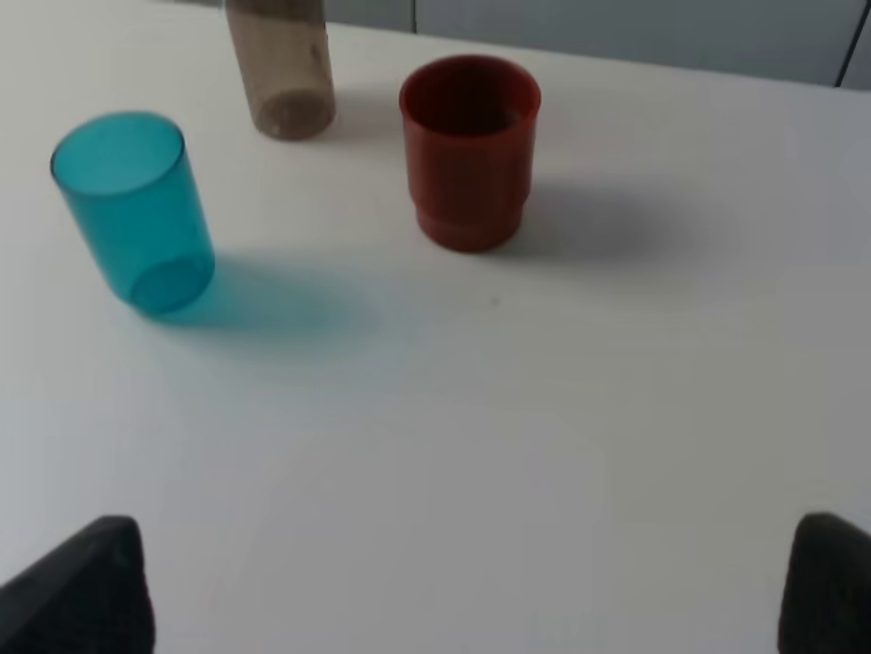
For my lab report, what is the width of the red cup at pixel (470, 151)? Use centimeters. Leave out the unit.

7.7

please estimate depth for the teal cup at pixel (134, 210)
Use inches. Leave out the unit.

16.9

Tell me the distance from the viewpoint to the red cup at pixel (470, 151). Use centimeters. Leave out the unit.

45.3

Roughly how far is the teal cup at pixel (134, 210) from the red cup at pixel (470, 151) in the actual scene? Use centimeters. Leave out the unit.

18.1

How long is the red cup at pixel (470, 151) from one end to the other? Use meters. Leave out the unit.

0.117

